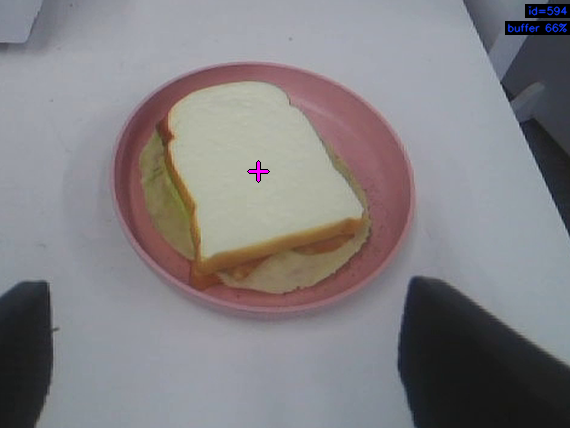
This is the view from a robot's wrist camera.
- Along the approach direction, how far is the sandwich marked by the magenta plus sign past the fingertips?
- 25.6 centimetres
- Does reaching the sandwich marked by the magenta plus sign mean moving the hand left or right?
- right
